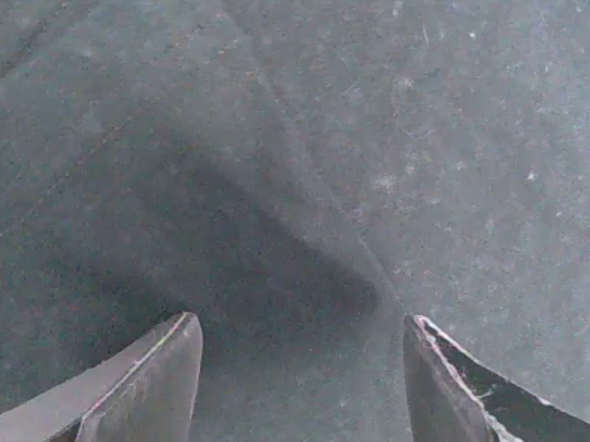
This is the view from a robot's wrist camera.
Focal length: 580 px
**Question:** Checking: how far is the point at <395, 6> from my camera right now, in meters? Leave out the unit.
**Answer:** 0.141

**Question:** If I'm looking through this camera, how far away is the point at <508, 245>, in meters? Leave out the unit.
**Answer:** 0.169

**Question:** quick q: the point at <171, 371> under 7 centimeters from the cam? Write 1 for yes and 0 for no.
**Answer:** 0

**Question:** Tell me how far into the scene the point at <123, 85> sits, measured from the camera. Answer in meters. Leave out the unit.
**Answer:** 0.132

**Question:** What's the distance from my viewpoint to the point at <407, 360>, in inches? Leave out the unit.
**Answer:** 5.6

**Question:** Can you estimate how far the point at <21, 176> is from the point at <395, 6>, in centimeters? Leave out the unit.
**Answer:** 9.5

